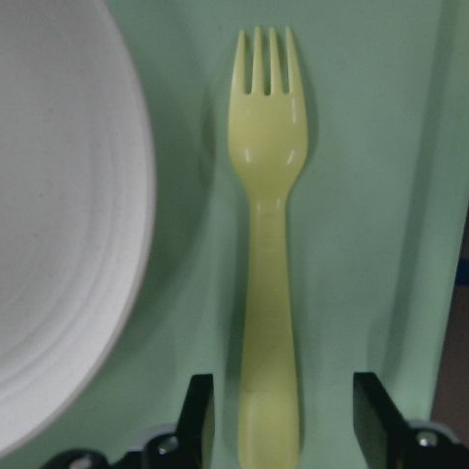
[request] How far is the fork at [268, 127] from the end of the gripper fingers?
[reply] 0.095 meters
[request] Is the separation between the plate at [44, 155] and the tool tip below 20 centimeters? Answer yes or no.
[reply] yes
